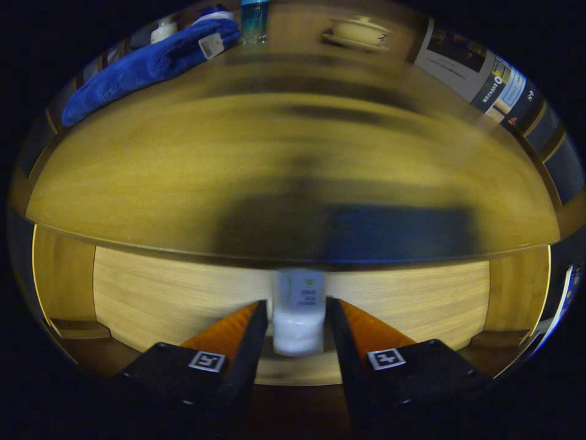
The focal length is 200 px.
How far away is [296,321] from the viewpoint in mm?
104

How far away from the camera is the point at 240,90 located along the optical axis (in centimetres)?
15.0

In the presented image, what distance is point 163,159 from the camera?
0.136 metres

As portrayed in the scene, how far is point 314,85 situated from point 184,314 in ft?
0.820

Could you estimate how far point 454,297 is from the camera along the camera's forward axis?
0.113 meters

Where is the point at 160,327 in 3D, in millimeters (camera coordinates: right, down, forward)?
(-106, 95, 109)

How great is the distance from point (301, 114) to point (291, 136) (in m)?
0.029

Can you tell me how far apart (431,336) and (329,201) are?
0.504 ft

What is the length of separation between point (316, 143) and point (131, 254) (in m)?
0.175

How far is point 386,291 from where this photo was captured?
11.7 centimetres

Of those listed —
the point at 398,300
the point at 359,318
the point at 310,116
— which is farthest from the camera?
the point at 310,116

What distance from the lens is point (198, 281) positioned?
0.118 metres

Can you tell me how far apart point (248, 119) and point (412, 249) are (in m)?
0.170

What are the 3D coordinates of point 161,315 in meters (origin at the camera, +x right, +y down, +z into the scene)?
(-0.102, 0.082, 0.111)

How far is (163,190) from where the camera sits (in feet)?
0.426

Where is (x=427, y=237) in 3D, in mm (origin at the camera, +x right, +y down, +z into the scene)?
(99, 14, 123)

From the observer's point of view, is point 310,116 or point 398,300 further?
point 310,116

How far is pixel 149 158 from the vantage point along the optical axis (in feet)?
0.448

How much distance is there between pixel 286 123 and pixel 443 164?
0.142 m

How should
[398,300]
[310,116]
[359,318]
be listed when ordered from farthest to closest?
1. [310,116]
2. [398,300]
3. [359,318]

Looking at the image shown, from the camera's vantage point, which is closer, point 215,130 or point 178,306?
point 178,306

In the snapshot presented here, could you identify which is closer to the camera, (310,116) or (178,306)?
(178,306)

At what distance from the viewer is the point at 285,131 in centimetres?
13.9
